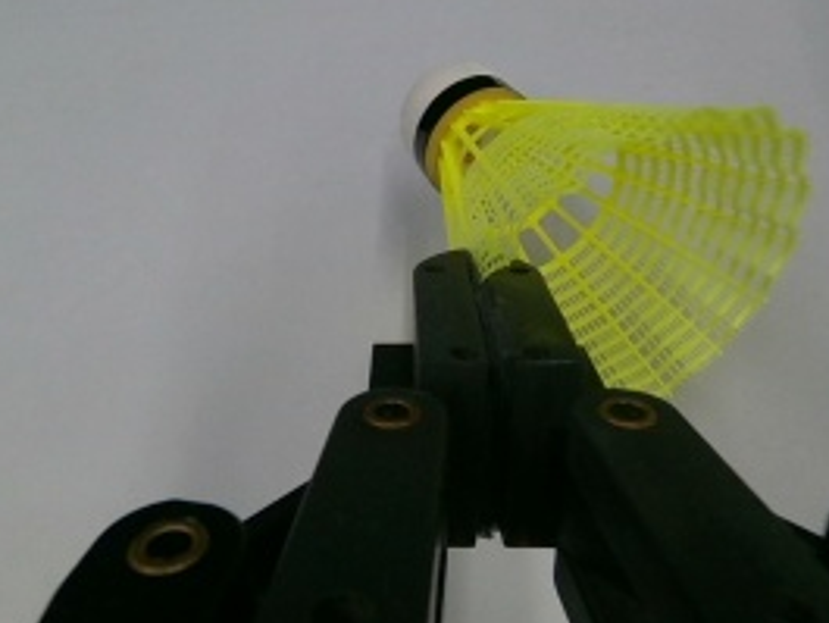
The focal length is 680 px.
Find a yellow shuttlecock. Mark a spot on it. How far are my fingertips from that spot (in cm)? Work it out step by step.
Where the fingertips would meet: at (486, 322), depth ≈ 11.2 cm
Yellow shuttlecock: at (642, 198), depth ≈ 15.4 cm
Ahead = object depth - fingertip depth = 15.4 - 11.2 = 4.2 cm
Right of the fingertips ≈ 3.9 cm
Down from the fingertips ≈ -2.7 cm
Distance = √(ahead² + right² + down²) = √(4.2² + 3.9² + (-2.7)²) = 6.3 cm
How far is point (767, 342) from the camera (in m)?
0.15
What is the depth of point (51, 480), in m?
0.16
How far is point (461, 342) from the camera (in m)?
0.09
